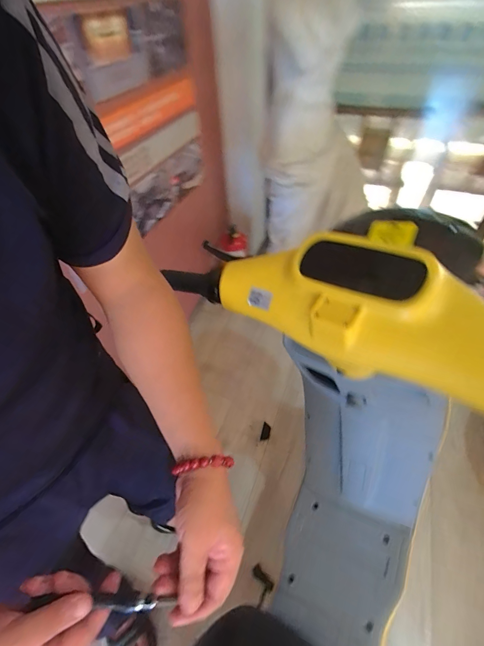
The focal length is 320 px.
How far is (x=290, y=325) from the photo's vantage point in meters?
0.42

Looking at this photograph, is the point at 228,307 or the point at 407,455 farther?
the point at 407,455

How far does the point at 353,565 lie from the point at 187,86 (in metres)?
1.44

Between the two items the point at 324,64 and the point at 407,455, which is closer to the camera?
the point at 407,455

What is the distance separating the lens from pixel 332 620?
0.74 metres

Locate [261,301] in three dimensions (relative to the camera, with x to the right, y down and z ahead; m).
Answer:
(0.026, -0.029, 0.432)

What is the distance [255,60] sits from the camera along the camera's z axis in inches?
45.57

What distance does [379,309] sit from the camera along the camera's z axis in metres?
0.34

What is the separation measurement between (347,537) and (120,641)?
0.69 metres

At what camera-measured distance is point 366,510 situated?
856 millimetres

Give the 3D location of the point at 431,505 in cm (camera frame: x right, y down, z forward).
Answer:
(63.6, 61.0, 107.6)

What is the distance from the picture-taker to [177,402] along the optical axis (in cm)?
34.2

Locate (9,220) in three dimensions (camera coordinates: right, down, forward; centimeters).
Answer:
(-15.1, -6.7, 20.9)

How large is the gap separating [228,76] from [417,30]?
0.69 meters

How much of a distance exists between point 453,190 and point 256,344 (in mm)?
1396

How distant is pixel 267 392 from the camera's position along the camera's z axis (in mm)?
1417

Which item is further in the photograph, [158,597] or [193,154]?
[193,154]

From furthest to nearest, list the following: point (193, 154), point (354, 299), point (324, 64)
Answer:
point (193, 154)
point (324, 64)
point (354, 299)

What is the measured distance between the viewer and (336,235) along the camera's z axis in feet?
1.33

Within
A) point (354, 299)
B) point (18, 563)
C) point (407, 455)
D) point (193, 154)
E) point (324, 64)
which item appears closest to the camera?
point (354, 299)

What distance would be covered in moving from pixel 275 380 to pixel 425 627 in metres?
0.89

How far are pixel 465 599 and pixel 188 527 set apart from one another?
114.8 cm

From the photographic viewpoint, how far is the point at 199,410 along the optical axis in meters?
0.34
